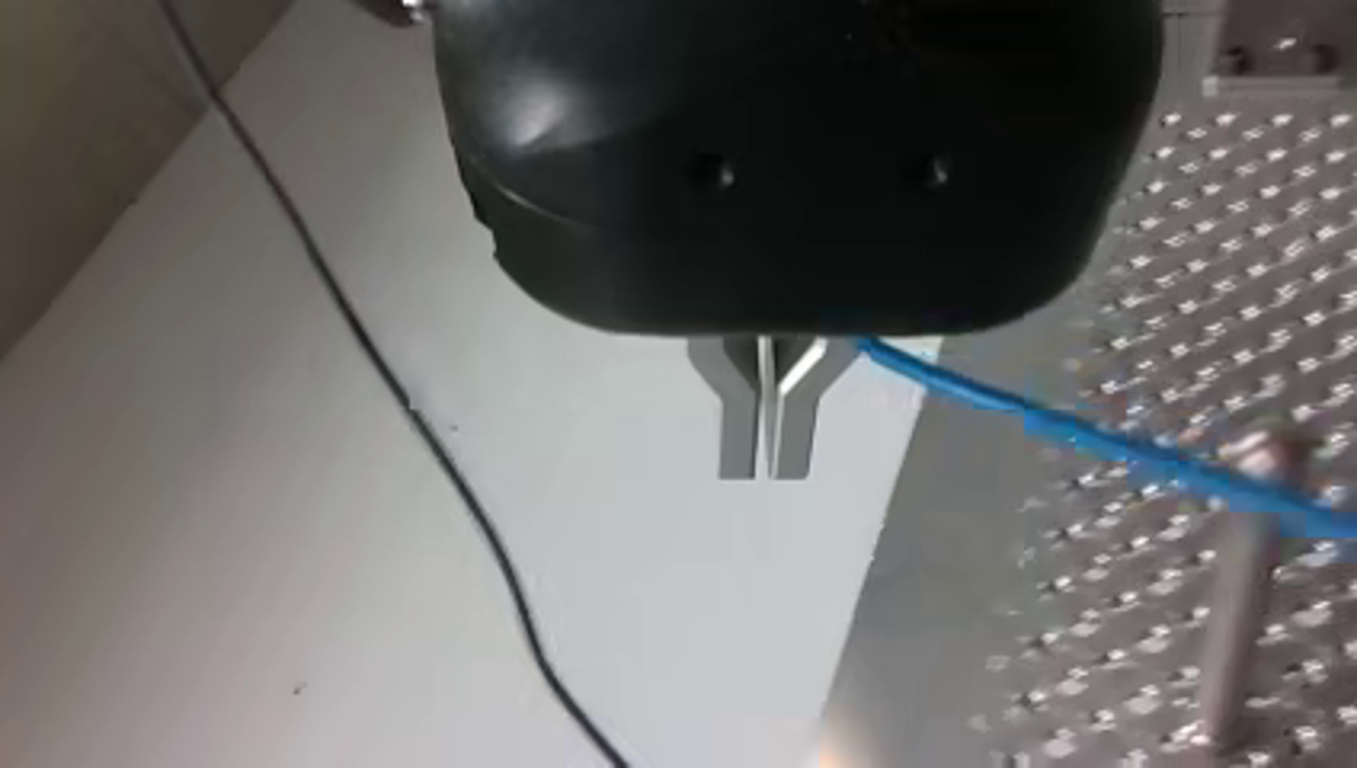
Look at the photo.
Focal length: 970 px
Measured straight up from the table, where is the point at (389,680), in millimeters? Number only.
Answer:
0
